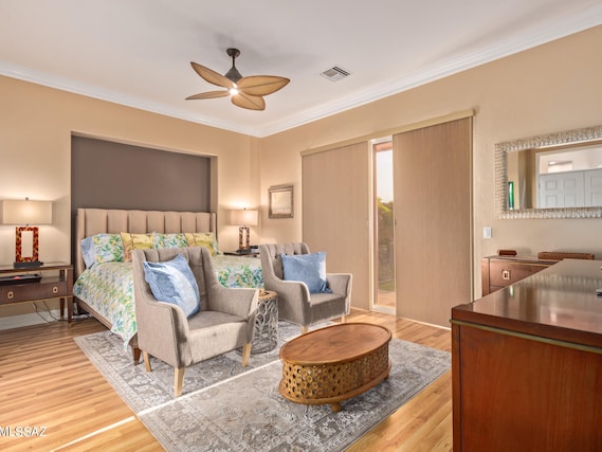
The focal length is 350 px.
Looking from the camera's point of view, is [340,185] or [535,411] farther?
[340,185]

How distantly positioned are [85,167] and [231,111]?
222 cm

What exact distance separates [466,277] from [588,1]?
2.62 m

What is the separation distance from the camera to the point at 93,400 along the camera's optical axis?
2.29 meters

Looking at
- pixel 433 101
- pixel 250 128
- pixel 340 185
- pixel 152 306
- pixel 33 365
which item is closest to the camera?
pixel 152 306

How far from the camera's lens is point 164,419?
6.70ft

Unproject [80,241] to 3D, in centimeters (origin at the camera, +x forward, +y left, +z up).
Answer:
(432, 277, -20)

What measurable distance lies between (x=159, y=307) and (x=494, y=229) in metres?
3.22

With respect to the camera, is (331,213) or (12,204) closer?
(12,204)

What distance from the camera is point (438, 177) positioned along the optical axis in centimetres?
400

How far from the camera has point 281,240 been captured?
5956mm

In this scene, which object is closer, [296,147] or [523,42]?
[523,42]

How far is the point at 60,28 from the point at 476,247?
4.59 meters

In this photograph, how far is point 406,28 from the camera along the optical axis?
3.22 m

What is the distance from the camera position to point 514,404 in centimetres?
80

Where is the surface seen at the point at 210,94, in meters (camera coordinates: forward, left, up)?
(3.54, 0.93, 1.35)

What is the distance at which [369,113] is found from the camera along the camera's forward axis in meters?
4.72

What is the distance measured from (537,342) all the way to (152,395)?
7.72 feet

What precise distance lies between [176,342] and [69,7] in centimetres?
288

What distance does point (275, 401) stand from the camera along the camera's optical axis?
224 cm

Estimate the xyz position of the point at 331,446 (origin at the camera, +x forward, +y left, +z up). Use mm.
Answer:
(1811, -160, -1148)

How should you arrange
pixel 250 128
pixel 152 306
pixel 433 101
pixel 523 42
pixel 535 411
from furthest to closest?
pixel 250 128 > pixel 433 101 > pixel 523 42 > pixel 152 306 > pixel 535 411

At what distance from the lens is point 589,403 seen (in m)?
0.71
